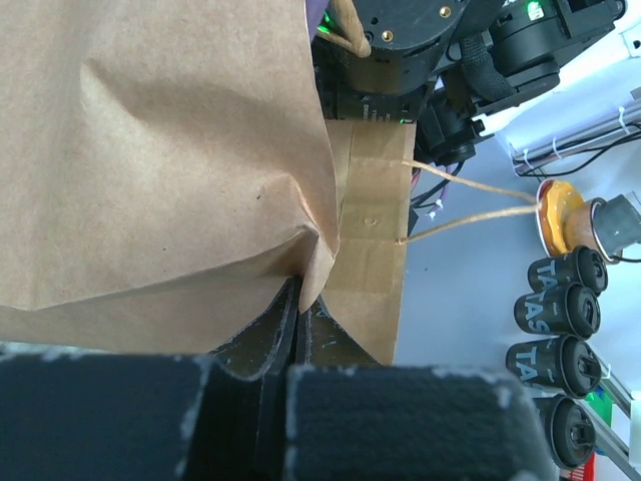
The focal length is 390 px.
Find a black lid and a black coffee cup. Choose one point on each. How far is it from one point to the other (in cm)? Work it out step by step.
Black lid: at (582, 305), depth: about 59.2 cm
Black coffee cup: at (562, 310), depth: about 58.7 cm
Gap in the image plane: about 3.5 cm
Depth gap = 59.2 - 58.7 = 0.5 cm
Total distance = sqrt(gap in the image plane^2 + depth gap^2) = sqrt(3.5^2 + 0.5^2) = 3.5 cm
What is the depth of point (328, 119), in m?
0.241
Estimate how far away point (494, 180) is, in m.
0.718
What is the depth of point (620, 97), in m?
0.639
